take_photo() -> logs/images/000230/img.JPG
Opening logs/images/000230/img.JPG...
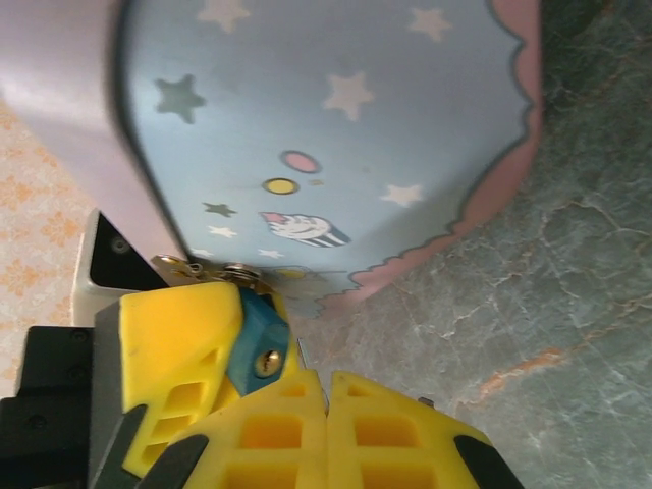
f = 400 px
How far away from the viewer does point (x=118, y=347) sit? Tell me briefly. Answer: Maybe 11.3 cm.
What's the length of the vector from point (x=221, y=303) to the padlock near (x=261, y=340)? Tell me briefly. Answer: Estimated: 1.6 cm.
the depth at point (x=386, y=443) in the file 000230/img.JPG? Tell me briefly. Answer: I'd estimate 7.4 cm.
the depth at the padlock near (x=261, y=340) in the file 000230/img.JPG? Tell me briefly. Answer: 10.8 cm, roughly.
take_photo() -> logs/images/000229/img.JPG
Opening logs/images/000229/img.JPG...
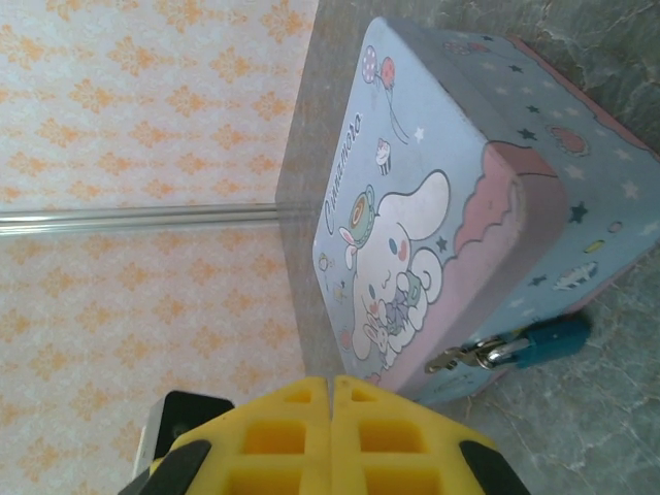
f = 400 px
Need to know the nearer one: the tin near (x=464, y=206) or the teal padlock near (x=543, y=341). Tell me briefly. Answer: Closer: the tin
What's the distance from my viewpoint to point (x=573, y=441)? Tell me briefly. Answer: Somewhere near 18.2 cm.
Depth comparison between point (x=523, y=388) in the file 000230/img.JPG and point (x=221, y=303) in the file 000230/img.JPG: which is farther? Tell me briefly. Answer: It would be point (x=523, y=388) in the file 000230/img.JPG.
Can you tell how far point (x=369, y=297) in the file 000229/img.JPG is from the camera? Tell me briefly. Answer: Close to 20.4 cm.
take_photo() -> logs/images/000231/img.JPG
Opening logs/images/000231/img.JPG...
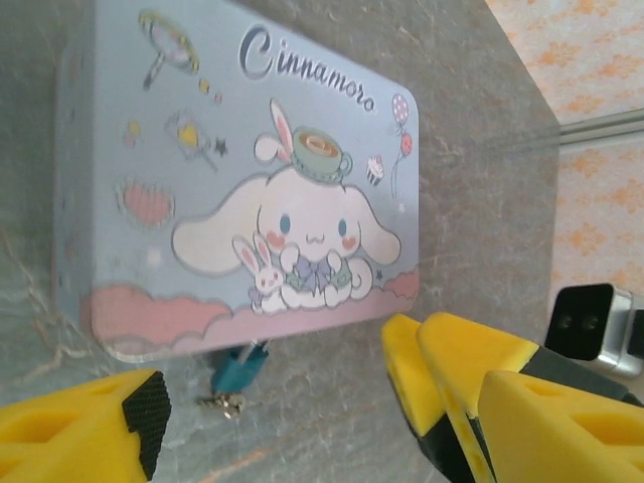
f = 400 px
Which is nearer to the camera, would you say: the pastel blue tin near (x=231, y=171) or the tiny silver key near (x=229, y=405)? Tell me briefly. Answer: The closer one is the pastel blue tin.
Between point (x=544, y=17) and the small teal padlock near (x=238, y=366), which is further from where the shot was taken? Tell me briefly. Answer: Probably point (x=544, y=17).
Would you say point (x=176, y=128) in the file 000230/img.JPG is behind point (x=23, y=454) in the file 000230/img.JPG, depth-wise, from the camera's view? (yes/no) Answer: no
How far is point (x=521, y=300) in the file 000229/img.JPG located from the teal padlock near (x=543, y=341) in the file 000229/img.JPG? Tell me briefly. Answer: The distance is about 3.6 cm.
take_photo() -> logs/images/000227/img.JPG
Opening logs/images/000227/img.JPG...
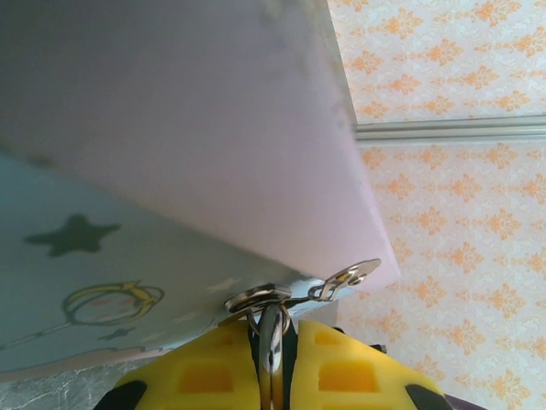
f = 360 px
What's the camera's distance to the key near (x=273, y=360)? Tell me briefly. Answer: Somewhere near 6.8 cm.
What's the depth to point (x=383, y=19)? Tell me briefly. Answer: About 55.3 cm from the camera.
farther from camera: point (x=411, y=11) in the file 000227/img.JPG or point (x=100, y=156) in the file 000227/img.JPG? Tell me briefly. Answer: It's point (x=411, y=11) in the file 000227/img.JPG.
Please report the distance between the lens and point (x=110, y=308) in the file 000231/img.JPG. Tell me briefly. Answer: 11.7 cm from the camera.
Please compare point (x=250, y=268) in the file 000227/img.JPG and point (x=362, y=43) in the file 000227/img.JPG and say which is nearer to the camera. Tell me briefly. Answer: I'd say point (x=250, y=268) in the file 000227/img.JPG.
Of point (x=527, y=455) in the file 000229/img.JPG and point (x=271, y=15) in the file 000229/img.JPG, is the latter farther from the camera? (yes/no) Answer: yes
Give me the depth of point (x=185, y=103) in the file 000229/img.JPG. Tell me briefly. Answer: Looks like 59.6 cm.
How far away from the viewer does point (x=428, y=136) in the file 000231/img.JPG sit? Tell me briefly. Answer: 38.4 cm from the camera.
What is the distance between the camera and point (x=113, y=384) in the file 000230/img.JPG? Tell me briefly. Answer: The camera is 11.1 cm from point (x=113, y=384) in the file 000230/img.JPG.
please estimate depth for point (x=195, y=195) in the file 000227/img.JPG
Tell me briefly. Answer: Close to 4.6 cm.
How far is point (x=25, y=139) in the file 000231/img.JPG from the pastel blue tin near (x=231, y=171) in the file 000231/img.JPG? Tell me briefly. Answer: The distance is about 9.4 cm.
